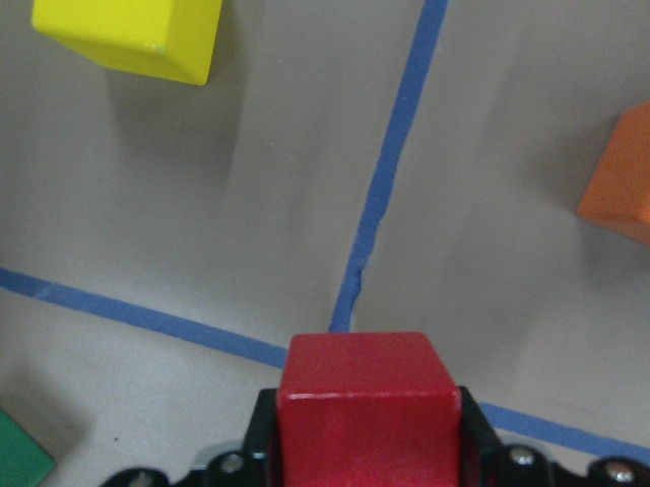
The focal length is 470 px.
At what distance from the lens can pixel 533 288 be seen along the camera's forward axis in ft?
0.68

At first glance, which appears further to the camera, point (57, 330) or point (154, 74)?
point (57, 330)

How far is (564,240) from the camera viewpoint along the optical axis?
0.20 metres

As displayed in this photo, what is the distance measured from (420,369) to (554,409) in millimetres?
109

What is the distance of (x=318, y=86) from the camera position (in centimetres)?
20.4

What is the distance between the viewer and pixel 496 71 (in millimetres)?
199

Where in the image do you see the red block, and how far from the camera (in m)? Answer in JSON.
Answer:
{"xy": [368, 396], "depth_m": 0.127}

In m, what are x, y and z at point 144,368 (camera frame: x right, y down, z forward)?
(-0.086, 0.059, 0.223)

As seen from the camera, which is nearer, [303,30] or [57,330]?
[303,30]

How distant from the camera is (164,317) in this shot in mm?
220

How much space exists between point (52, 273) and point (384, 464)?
17.8 cm

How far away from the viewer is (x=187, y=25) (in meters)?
0.17

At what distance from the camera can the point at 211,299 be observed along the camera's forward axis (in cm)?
21.8

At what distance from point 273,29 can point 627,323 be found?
19.9 cm

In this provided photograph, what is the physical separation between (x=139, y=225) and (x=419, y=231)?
0.13m

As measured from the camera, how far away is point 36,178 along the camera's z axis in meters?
0.22

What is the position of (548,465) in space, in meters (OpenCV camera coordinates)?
(0.050, 0.050, 0.106)
